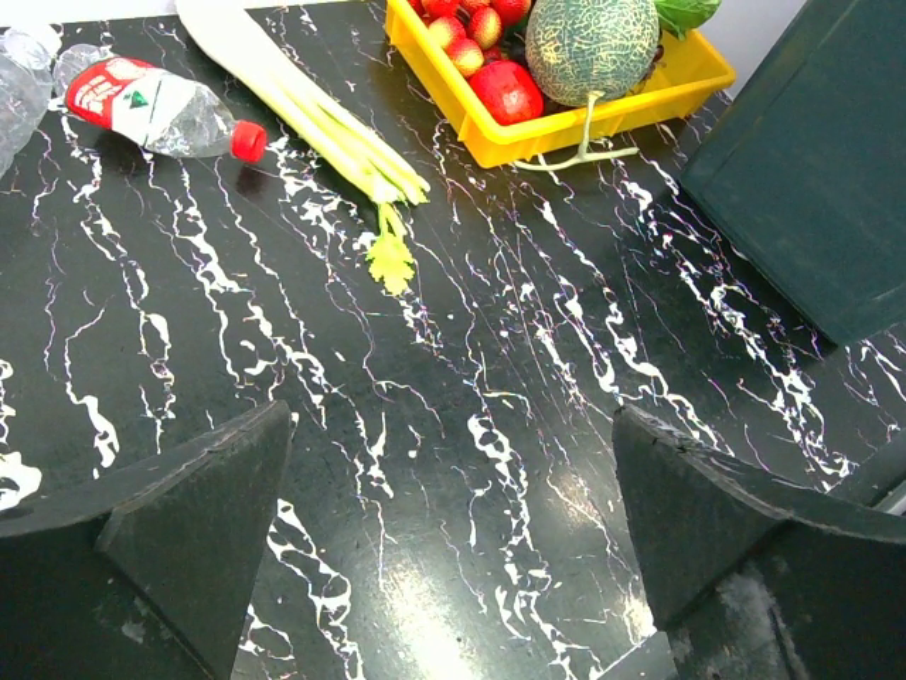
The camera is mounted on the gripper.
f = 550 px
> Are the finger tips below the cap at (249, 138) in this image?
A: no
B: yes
B
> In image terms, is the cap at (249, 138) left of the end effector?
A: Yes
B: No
A
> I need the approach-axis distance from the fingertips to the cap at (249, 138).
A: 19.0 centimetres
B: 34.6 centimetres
B
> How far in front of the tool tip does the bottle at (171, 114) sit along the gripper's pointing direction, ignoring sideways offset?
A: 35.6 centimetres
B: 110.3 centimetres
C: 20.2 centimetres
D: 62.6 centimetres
A
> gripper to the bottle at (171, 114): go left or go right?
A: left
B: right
A
